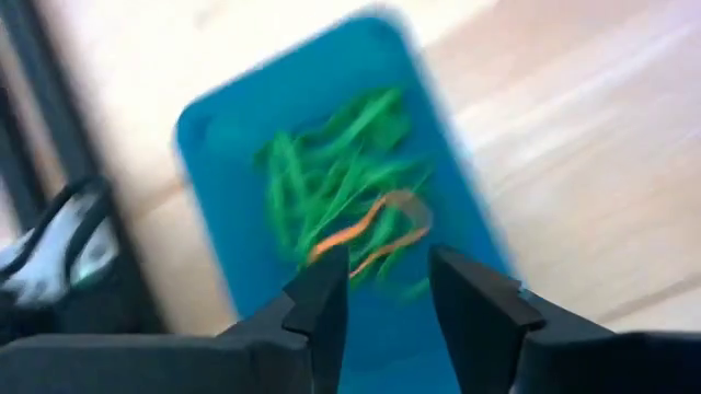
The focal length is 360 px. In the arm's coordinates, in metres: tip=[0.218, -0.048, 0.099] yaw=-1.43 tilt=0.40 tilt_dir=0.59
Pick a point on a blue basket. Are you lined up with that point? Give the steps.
Blue basket: pixel (288, 94)
Going straight down, the gripper lands at: (403, 233)
Offset right in the image ≈ -0.062 m
Offset up in the image ≈ 0.078 m
Image right, in the arm's axes = (cos(yaw), sin(yaw)) = (cos(-1.43), sin(-1.43)) = (0.140, -0.990)
Image up, in the arm's axes = (-sin(yaw), cos(yaw)) = (0.990, 0.140)
Move = offset right · image right + offset up · image up = -0.062 · (0.140, -0.990) + 0.078 · (0.990, 0.140) = (0.069, 0.072) m
Goal = tip + move = (0.218, -0.048) + (0.069, 0.072) = (0.287, 0.024) m
Distance to move = √(0.069² + 0.072²) = 0.100 m
Lined up (within 0.02 m)? 0.100 ≥ 0.02, so no
